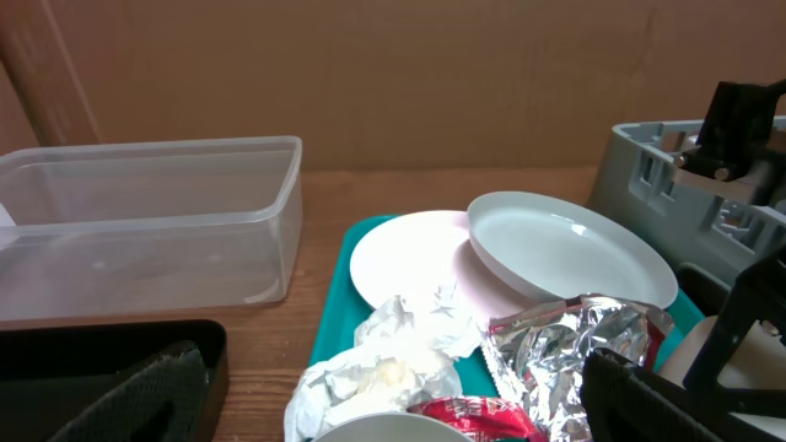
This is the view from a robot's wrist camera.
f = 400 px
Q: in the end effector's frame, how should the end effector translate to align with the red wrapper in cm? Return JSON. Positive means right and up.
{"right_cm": 5.6, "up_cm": -13.8}
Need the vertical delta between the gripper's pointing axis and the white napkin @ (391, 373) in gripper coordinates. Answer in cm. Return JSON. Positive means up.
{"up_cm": -11.3}
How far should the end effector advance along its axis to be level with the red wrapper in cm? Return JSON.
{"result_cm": 9.1}
